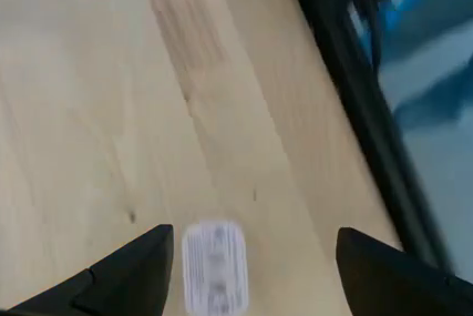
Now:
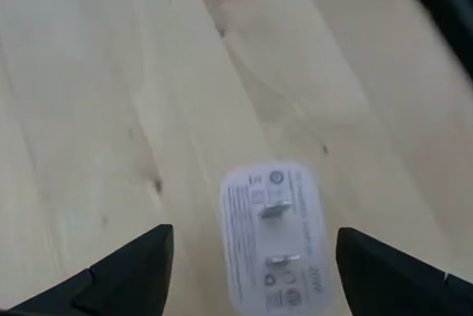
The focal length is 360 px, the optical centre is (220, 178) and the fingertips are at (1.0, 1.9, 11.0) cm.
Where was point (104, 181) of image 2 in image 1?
[90, 210]
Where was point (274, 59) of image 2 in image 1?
[224, 124]
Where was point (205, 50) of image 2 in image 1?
[172, 111]
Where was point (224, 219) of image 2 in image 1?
[184, 255]
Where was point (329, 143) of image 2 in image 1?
[258, 190]
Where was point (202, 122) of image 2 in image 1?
[167, 170]
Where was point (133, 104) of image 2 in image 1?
[114, 150]
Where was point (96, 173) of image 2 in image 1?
[84, 203]
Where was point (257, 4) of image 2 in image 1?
[216, 77]
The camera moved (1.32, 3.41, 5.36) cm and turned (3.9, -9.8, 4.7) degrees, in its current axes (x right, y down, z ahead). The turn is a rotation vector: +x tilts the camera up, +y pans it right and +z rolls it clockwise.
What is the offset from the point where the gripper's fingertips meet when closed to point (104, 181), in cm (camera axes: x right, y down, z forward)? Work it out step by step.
Match in image 1: (90, 210)
Lens distortion: small
Without the rotation = (90, 210) rotated by (-3.9, 9.8, -4.7) degrees = (159, 241)
Shift in y = 241 - 181 = 60 px
Pixels from centre = 241 - 178 = 63 px
Depth = (focal length * move down - pixels from centre * move ahead) / shift = (360 * 3.41 - 63 * 5.36) / 60 = (1227.6 - 337.68) / 60 = 889.92 / 60 = 14.8 cm
Right of the camera = (x - centre x) * depth / focal length = (104 - 220) * 14.8 / 360 = -4.8 cm
Down from the camera = (y - centre y) * depth / focal length = (181 - 178) * 14.8 / 360 = 0.1 cm
From the fingertips = (right, down, depth) - fingertips = (-4.8, 0.1, 14.8) - (1.0, 1.9, 11.0) = (-5.8, -1.8, 3.8) cm
Between the fingers? no
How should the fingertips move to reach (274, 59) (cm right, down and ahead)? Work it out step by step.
Match in image 1: (224, 124)
Lens distortion: small
Without the rotation = (224, 124) rotated by (-3.9, 9.8, -4.7) degrees = (282, 146)
Shift in y = 146 - 59 = 87 px
Pixels from centre = 146 - 178 = -32 px
Depth = (focal length * move down - pixels from centre * move ahead) / shift = (360 * 3.41 - (-32) * 5.36) / 87 = (1227.6 - (-171.52)) / 87 = 1399.12 / 87 = 16.1 cm
Right of the camera = (x - centre x) * depth / focal length = (274 - 220) * 16.1 / 360 = 2.4 cm
Down from the camera = (y - centre y) * depth / focal length = (59 - 178) * 16.1 / 360 = -5.3 cm
From the fingertips = (right, down, depth) - fingertips = (2.4, -5.3, 16.1) - (1.0, 1.9, 11.0) = (1.4, -7.2, 5.1) cm
Between the fingers? no
